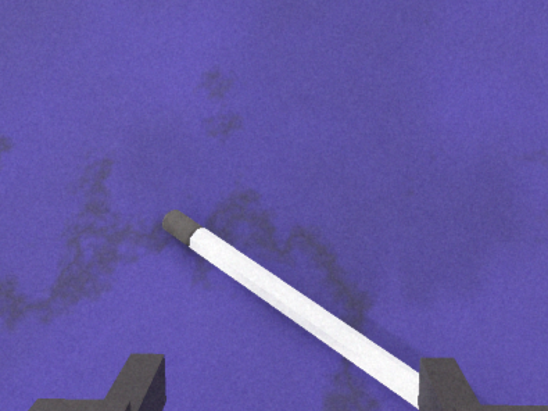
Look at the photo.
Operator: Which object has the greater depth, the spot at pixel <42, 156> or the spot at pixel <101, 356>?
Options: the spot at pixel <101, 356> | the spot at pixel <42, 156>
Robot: the spot at pixel <42, 156>
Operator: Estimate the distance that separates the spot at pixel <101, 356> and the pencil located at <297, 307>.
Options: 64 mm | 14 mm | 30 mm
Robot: 64 mm
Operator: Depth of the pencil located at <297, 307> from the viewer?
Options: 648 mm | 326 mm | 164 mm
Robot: 164 mm
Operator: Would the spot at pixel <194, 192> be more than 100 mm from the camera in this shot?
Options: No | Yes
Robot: Yes
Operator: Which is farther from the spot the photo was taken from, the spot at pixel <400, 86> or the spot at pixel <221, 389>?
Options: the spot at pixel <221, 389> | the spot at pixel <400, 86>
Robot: the spot at pixel <400, 86>
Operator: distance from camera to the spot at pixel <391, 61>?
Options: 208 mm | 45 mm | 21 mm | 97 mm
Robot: 208 mm
